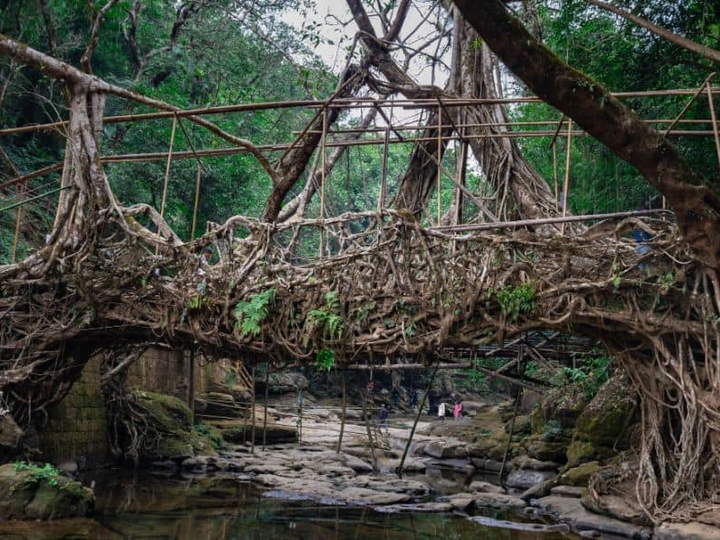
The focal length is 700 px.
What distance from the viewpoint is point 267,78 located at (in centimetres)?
1969

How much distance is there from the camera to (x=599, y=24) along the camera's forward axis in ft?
41.5

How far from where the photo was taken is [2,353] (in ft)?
33.3

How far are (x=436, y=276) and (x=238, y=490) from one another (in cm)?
506

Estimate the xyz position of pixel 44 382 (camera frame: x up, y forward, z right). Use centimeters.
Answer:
(-166, 1038, -468)

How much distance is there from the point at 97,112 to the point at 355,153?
19.5 meters

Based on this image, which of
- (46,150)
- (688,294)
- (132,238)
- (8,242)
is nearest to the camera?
(688,294)

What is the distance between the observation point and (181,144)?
18.7 m

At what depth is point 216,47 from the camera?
19.4 metres

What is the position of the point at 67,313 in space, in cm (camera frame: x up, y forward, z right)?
(-63, 1013, -423)

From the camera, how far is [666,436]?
8434 mm

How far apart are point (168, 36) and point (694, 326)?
15.7 metres

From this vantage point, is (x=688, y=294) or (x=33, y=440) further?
(x=33, y=440)

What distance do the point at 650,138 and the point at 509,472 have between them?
938cm

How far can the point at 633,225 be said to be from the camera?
7.98m

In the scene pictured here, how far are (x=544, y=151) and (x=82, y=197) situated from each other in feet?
35.9

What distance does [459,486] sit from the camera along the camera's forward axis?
504 inches

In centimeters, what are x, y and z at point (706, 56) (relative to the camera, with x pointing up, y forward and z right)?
(296, 963, 479)

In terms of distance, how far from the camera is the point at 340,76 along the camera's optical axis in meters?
12.0

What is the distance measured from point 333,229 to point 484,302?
7.75 ft

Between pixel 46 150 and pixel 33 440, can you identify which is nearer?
pixel 33 440

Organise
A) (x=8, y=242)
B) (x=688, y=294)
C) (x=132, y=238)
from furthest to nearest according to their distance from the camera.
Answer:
(x=8, y=242), (x=132, y=238), (x=688, y=294)
